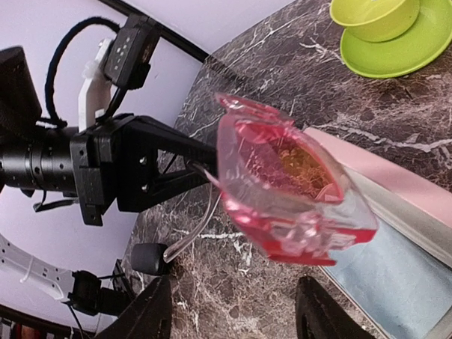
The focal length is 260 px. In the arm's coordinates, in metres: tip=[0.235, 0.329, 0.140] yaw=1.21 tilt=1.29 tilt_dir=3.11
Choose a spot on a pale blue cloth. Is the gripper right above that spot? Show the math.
Pale blue cloth: at (399, 284)
Spot straight below the gripper: (356, 299)
Error right in the picture ≈ 0.033 m
Error up in the picture ≈ 0.002 m
Picture right, in the arm's axes = (cos(yaw), sin(yaw)) = (cos(1.21), sin(1.21)) = (0.353, 0.936)
Picture up, in the arm's axes = (-sin(yaw), cos(yaw)) = (-0.936, 0.353)
Move = error right · picture right + error up · picture up = 0.033 · (0.353, 0.936) + 0.002 · (-0.936, 0.353) = (0.010, 0.032) m
Goal = tip + move = (0.235, 0.329) + (0.010, 0.032) = (0.245, 0.361) m
Length of the move = √(0.010² + 0.032²) = 0.034 m
Lined up (within 0.02 m)? 0.034 ≥ 0.02, so no
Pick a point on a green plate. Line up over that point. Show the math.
Green plate: at (399, 56)
Spot straight below the gripper: (356, 299)
Error right in the picture ≈ 0.124 m
Error up in the picture ≈ 0.199 m
Picture right, in the arm's axes = (cos(yaw), sin(yaw)) = (cos(1.21), sin(1.21)) = (0.353, 0.936)
Picture up, in the arm's axes = (-sin(yaw), cos(yaw)) = (-0.936, 0.353)
Move = error right · picture right + error up · picture up = 0.124 · (0.353, 0.936) + 0.199 · (-0.936, 0.353) = (-0.142, 0.186) m
Goal = tip + move = (0.235, 0.329) + (-0.142, 0.186) = (0.093, 0.515) m
Length of the move = √((-0.142)² + 0.186²) = 0.234 m
Lined up before the move (within 0.02 m)? 0.234 ≥ 0.02, so no
